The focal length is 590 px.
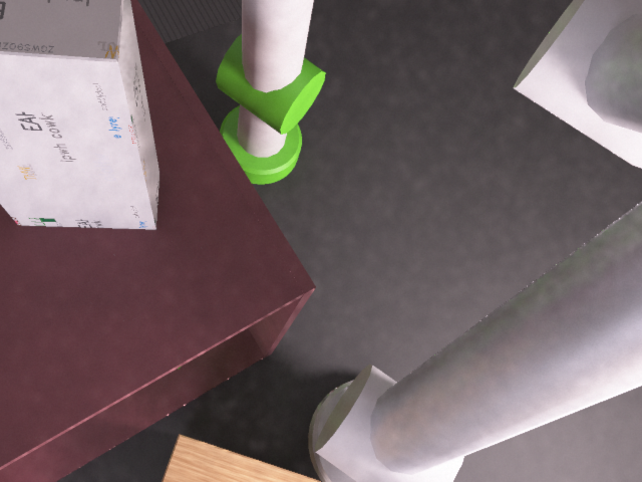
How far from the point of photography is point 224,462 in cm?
54.7

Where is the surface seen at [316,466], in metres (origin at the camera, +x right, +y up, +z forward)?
(-0.005, -0.233, 0.610)

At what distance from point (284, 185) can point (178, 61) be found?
0.724 feet

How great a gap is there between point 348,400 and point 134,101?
38.4cm

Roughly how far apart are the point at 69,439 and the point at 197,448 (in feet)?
0.476

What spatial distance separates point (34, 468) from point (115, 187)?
0.396 m

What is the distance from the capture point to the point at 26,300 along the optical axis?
14.06 inches

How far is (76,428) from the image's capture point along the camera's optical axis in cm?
59.2

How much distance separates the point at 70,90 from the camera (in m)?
0.235

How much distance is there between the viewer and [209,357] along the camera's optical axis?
0.640 meters

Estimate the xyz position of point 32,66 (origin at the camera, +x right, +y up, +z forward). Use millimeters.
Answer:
(-110, 66, 220)

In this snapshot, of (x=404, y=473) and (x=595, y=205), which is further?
(x=595, y=205)

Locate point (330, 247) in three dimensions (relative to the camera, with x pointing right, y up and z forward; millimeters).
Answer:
(11, -8, 719)

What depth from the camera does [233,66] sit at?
576 mm

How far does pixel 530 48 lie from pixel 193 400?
686 mm

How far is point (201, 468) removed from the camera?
0.542 m

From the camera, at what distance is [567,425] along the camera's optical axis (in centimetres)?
69.9

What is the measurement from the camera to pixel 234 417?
0.633 m

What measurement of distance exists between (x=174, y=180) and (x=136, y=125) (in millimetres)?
126
